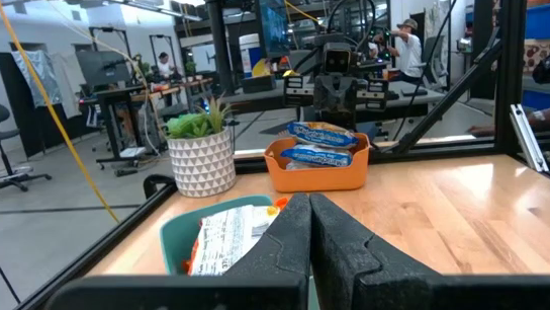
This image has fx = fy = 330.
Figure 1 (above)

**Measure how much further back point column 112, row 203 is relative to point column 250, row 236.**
2.96m.

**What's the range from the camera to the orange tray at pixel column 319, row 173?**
0.62m.

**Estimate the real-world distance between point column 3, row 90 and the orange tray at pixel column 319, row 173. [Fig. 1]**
6.61m.

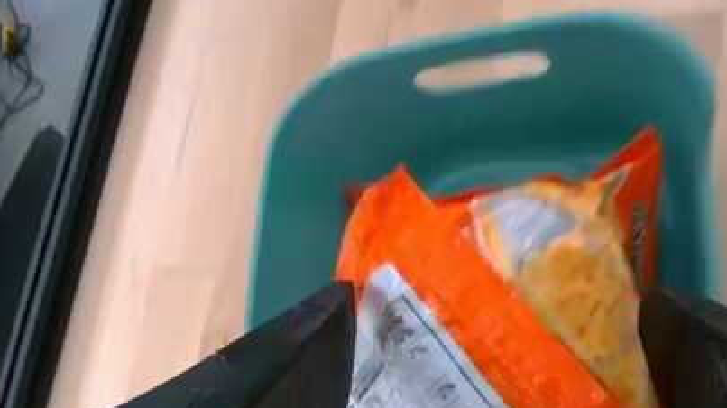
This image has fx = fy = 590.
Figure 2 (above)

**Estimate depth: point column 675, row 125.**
0.17m.

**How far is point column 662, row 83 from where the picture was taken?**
0.17m.

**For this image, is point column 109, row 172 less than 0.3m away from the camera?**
No.

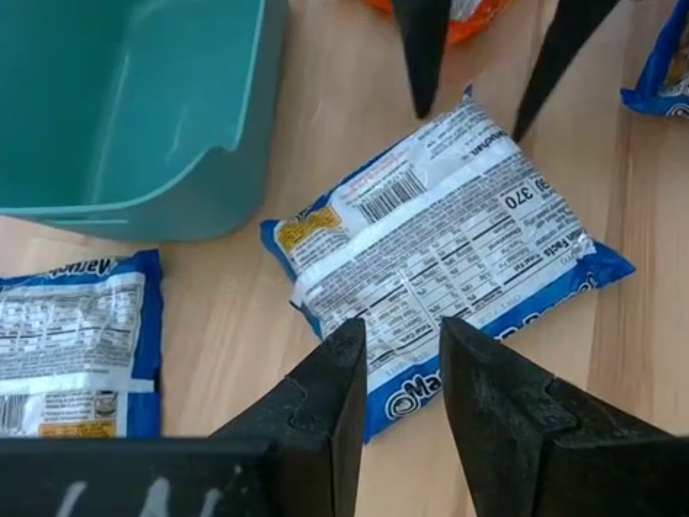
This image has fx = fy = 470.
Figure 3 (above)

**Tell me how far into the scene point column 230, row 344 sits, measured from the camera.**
0.25m.

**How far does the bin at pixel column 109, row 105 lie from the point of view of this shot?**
0.31m.

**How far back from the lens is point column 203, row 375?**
0.25m.

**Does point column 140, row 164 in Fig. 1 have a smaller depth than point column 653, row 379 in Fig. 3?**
No.

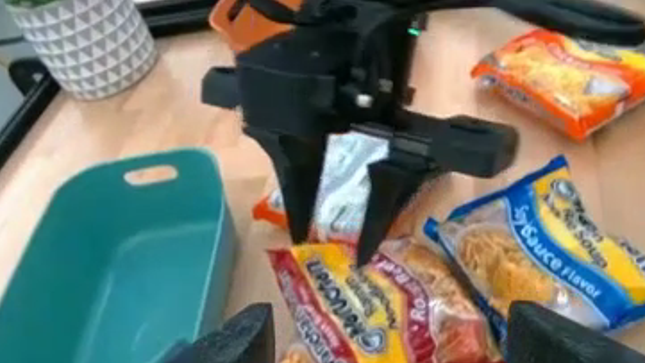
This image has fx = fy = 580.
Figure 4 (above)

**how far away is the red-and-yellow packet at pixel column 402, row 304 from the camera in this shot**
0.34m.

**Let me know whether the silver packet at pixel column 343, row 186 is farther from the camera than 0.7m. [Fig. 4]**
No.

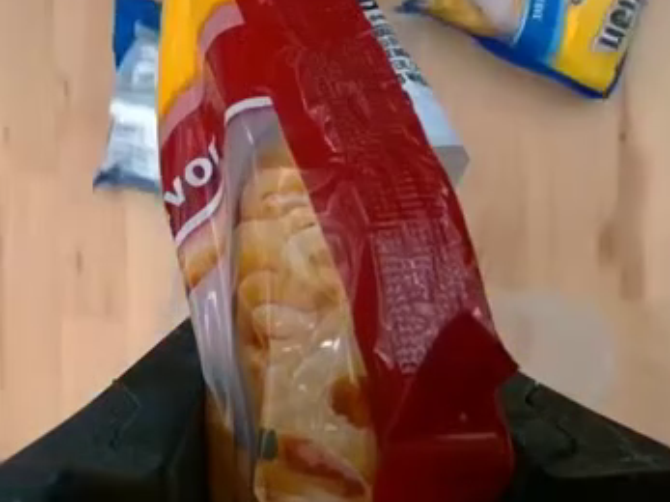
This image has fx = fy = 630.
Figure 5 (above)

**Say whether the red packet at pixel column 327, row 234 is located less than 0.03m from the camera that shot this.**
No.

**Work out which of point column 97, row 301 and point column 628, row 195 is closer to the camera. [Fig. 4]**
Point column 628, row 195.

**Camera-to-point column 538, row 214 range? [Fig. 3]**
0.19m.

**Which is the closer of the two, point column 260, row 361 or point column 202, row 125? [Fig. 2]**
Point column 260, row 361.

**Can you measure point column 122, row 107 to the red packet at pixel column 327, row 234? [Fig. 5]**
0.31m.

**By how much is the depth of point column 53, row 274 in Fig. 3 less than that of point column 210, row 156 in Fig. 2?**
0.08m.

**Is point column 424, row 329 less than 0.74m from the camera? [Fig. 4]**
Yes.

